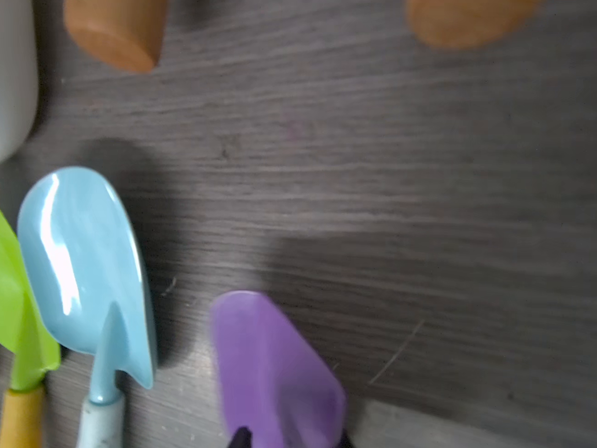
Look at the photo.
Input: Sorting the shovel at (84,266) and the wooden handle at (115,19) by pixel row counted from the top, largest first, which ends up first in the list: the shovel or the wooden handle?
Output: the shovel
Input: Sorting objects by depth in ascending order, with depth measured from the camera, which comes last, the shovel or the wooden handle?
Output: the shovel
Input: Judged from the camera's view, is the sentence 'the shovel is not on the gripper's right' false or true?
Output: true
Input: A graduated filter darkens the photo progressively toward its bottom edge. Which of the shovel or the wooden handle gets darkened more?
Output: the shovel
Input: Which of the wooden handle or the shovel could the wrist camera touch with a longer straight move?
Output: the shovel
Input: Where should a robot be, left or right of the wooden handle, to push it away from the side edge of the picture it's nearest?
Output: left
